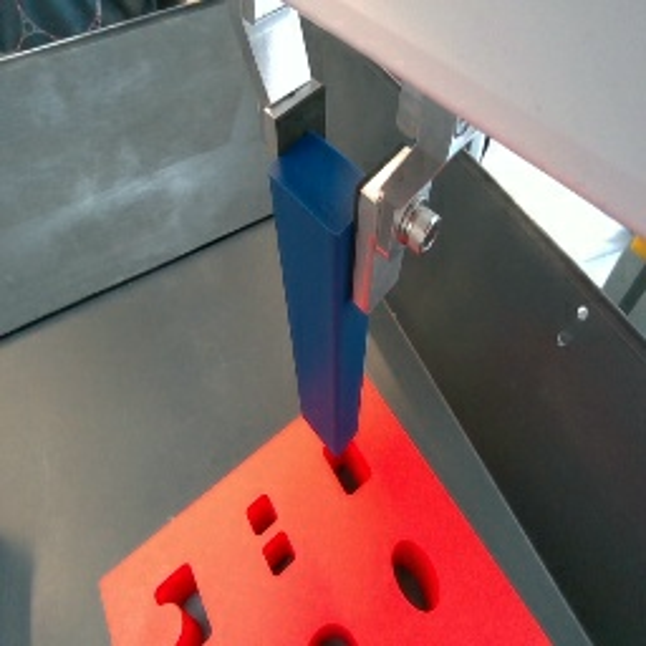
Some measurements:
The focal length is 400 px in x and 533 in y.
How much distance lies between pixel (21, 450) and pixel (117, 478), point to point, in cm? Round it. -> 10 centimetres
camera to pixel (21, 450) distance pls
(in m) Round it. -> 0.37 metres
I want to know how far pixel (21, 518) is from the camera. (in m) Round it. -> 0.34 metres
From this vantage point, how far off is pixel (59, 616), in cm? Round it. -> 31 centimetres
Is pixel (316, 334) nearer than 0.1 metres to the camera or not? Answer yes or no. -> no
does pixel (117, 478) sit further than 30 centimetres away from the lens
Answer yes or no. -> yes
